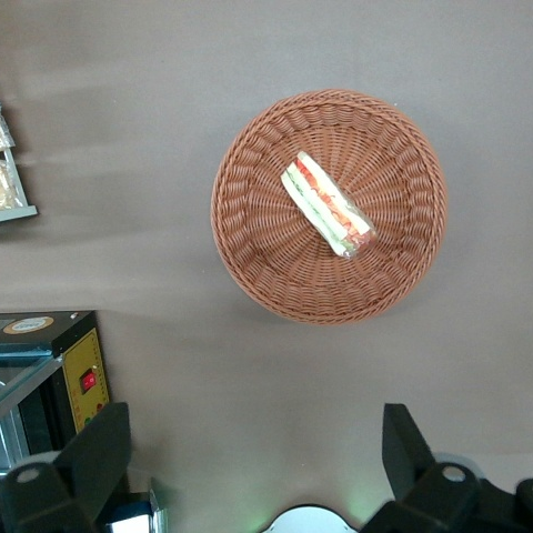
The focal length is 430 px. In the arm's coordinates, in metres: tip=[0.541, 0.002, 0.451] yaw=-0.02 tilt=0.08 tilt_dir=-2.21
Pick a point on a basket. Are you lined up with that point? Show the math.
Basket: pixel (255, 255)
Where the gripper would land: (296, 236)
Offset right in the picture ≈ -0.055 m
Offset up in the picture ≈ -0.026 m
Picture right, in the arm's axes = (cos(yaw), sin(yaw)) = (cos(-0.02), sin(-0.02)) = (1.000, -0.020)
Picture up, in the arm's axes = (-sin(yaw), cos(yaw)) = (0.020, 1.000)
Move = offset right × picture right + offset up × picture up = -0.055 × (1.000, -0.020) + (-0.026) × (0.020, 1.000) = (-0.056, -0.025) m
New position = tip + move = (0.541, 0.002) + (-0.056, -0.025) = (0.485, -0.023) m
Distance to move = √((-0.056)² + (-0.025)²) = 0.061 m
Lined up (within 0.02 m)? 0.061 ≥ 0.02, so no
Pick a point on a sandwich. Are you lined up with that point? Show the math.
Sandwich: pixel (328, 205)
Where the gripper would land: (296, 236)
Offset right in the picture ≈ 0.039 m
Offset up in the picture ≈ 0.048 m
Picture right, in the arm's axes = (cos(yaw), sin(yaw)) = (cos(-0.02), sin(-0.02)) = (1.000, -0.020)
Picture up, in the arm's axes = (-sin(yaw), cos(yaw)) = (0.020, 1.000)
Move = offset right × picture right + offset up × picture up = 0.039 × (1.000, -0.020) + 0.048 × (0.020, 1.000) = (0.040, 0.047) m
New position = tip + move = (0.541, 0.002) + (0.040, 0.047) = (0.581, 0.049) m
Distance to move = √(0.040² + 0.047²) = 0.062 m
Lined up (within 0.02 m)? 0.062 ≥ 0.02, so no
